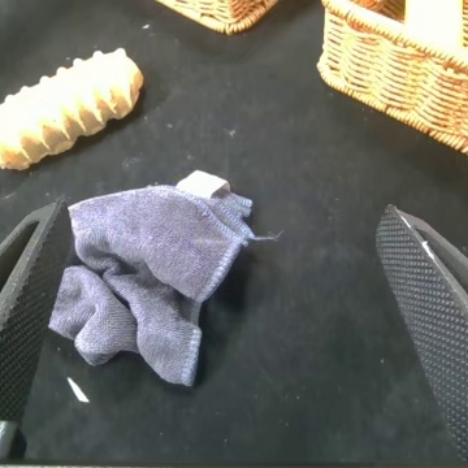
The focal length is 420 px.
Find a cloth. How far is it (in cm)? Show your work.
Pixel: (150, 280)
Opposite edges: (90, 364), (202, 173)
Size in pixels = √((202 − 90)² + (364 − 173)²) = 221 px
Actual size ≈ 13.7 cm
Depth = focal length × actual size / size in pixels = 420 × 13.7 / 221 = 26.0 cm
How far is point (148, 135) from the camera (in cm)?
33.5
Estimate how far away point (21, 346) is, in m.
0.093
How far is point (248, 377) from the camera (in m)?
0.241
